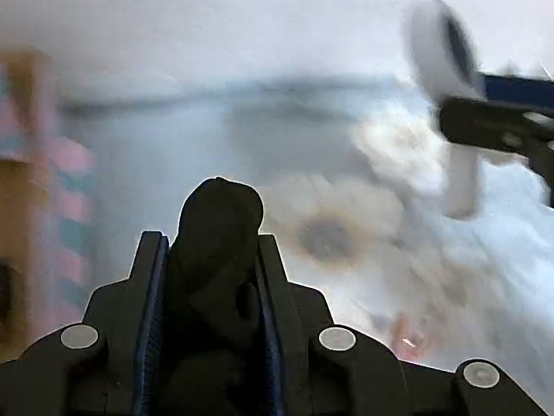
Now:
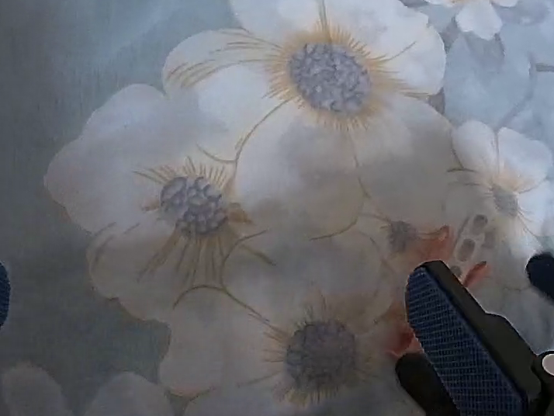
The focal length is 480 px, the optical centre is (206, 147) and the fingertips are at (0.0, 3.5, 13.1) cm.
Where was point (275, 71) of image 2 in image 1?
[295, 245]
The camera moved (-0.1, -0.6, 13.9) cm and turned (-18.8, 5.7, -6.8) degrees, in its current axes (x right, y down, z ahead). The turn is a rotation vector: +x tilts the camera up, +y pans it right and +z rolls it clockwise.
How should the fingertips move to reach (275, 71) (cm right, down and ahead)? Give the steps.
Same point in image 1: (295, 245)
Lens distortion: small
Corrected for the turn = (295, 245) rotated by (18.8, -5.7, 6.8) degrees = (243, 93)
Parallax in x = 243 - 275 = -32 px
Pixels from centre = 243 - 206 = 37 px
Depth = (focal length * move right - pixels from centre * move ahead) / parallax = (480 * (-0.1) - 37 * 13.9) / (-32) = (-48 - 514.3) / (-32) = -562.3 / (-32) = 17.6 cm
Right of the camera = (x - centre x) * depth / focal length = (275 - 206) * 17.6 / 480 = 2.5 cm
Down from the camera = (y - centre y) * depth / focal length = (71 - 147) * 17.6 / 480 = -2.8 cm
From the fingertips = (right, down, depth) - fingertips = (2.5, -2.8, 17.6) - (0.0, 3.5, 13.1) = (2.5, -6.3, 4.5) cm
Would closing now pinch that exact spot? no
